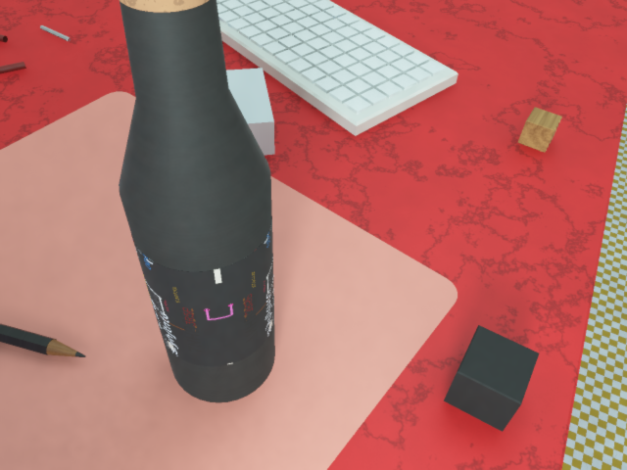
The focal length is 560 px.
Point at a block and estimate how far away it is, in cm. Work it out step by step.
Location: (492, 378)
Edges: (475, 416), (511, 340)
Size in pixels = sqrt((511 - 475)^2 + (416 - 340)^2) = 84 px
True size: about 4.6 cm
Depth = focal length * true size / size in pixels = 560 * 4.6 / 84 = 30.7 cm
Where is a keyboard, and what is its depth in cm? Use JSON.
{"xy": [332, 59], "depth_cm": 52.4}
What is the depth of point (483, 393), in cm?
28.9
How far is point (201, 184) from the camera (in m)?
0.20
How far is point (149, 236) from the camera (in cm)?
21.3
